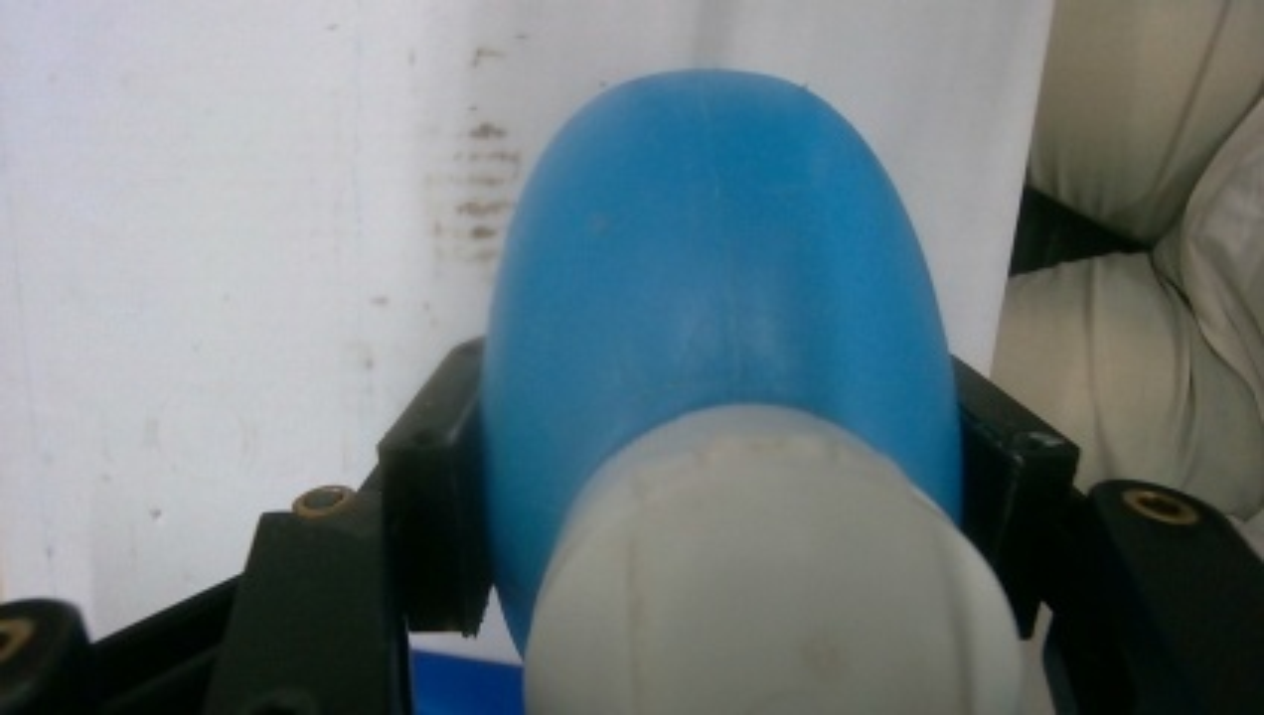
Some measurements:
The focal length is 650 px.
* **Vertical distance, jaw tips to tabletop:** 7.4 inches
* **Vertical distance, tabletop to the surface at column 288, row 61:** 0.0 inches
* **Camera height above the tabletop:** 11.8 inches
